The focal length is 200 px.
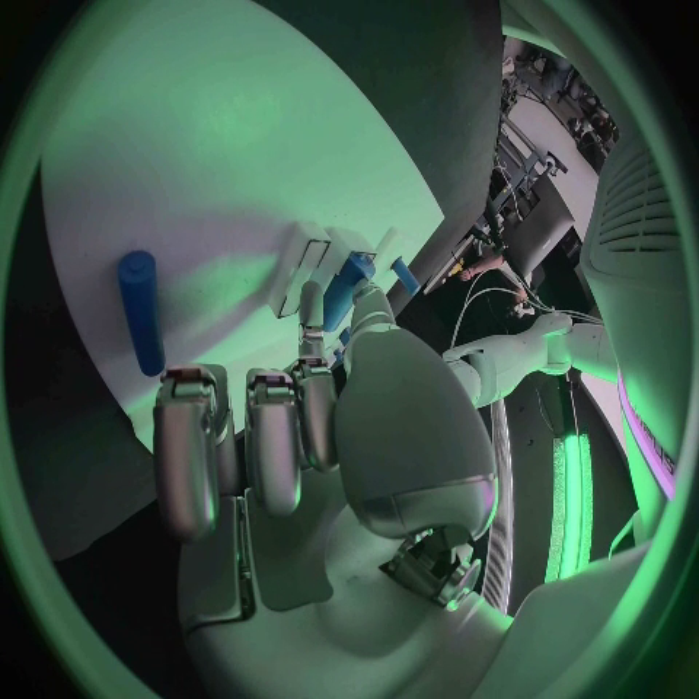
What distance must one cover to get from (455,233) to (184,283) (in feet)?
1.828

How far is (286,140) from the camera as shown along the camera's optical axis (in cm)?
6.0

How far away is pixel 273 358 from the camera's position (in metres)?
0.207

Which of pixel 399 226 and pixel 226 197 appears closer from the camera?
pixel 226 197

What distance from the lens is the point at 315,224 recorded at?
0.354 ft

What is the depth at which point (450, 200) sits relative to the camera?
237 mm

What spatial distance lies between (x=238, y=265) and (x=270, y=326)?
70 millimetres

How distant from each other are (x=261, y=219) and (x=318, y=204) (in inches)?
1.36

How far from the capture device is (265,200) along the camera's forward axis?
2.98 inches

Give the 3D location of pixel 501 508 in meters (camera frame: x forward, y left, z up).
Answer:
(1.469, -1.747, -1.423)

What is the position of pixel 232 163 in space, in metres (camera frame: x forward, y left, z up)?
(0.053, 0.041, 0.055)

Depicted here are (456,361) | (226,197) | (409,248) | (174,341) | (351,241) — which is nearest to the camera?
(226,197)

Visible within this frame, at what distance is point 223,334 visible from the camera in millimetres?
119

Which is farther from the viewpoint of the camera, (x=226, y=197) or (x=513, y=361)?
(x=513, y=361)

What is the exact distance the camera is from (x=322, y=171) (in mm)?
84

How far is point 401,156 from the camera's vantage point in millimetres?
109

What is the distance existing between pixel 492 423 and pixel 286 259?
11.282ft
